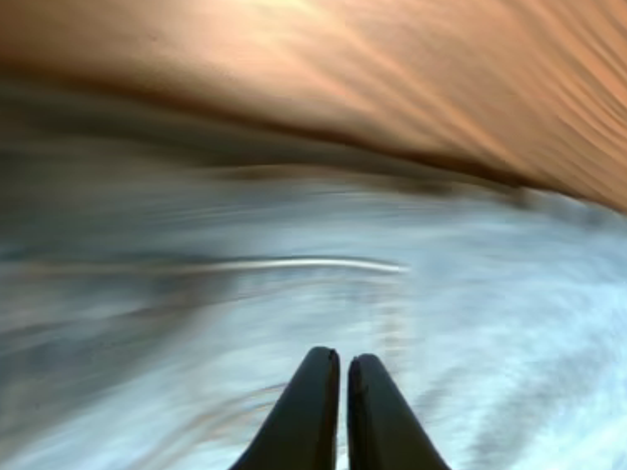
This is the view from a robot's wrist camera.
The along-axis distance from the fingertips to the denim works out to 0.058 meters.
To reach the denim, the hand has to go left.
